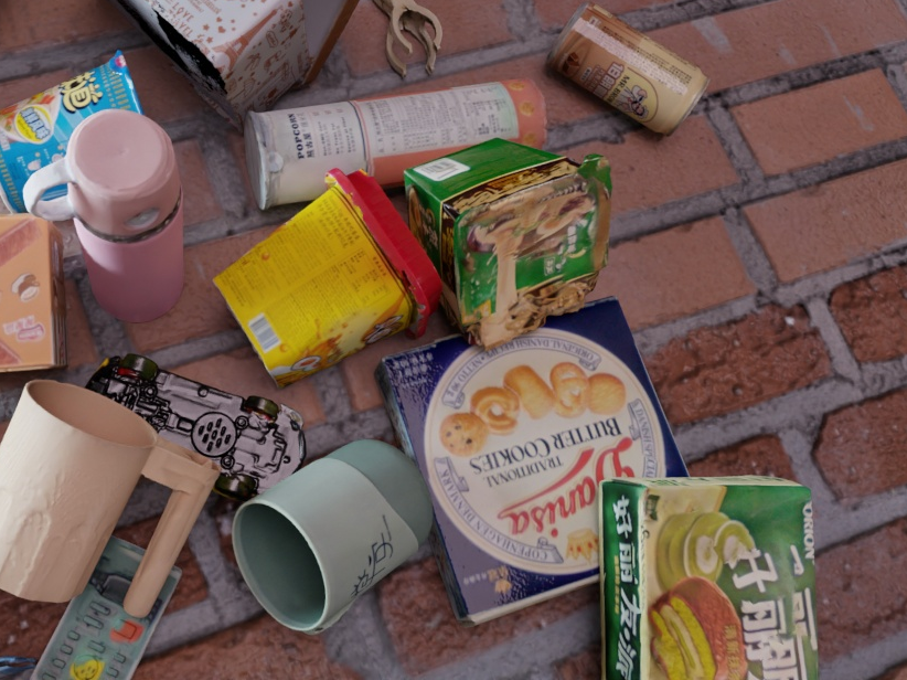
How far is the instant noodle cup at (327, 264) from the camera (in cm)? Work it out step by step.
Edge pixels: (244, 333), (410, 231)
Real span parallel to the image plane ≈ 13.1 cm
Apparent span = √((410 − 244)² + (333 − 231)²) = 195 px
Focal length ≈ 1010 px
Distance = focal length × real span ÷ apparent span = 1010 × 13.1 ÷ 195 = 67.9 cm
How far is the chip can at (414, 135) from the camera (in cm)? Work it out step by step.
Edge pixels: (246, 162), (546, 124)
Real span parallel to the image plane ≈ 22.2 cm
Apparent span = √((546 − 246)² + (162 − 124)²) = 302 px
Distance = focal length × real span ÷ apparent span = 1010 × 22.2 ÷ 302 = 74.2 cm
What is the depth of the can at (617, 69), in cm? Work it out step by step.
Edge pixels: (562, 29), (692, 109)
Real span parallel to the image plane ≈ 12.1 cm
Apparent span = √((692 − 562)² + (109 − 29)²) = 153 px
Distance = focal length × real span ÷ apparent span = 1010 × 12.1 ÷ 153 = 79.9 cm
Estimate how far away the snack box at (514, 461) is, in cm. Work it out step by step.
Edge pixels: (458, 335), (546, 599)
Real span parallel to the image plane ≈ 18.9 cm
Apparent span = √((546 − 458)² + (599 − 335)²) = 278 px
Distance = focal length × real span ÷ apparent span = 1010 × 18.9 ÷ 278 = 68.7 cm
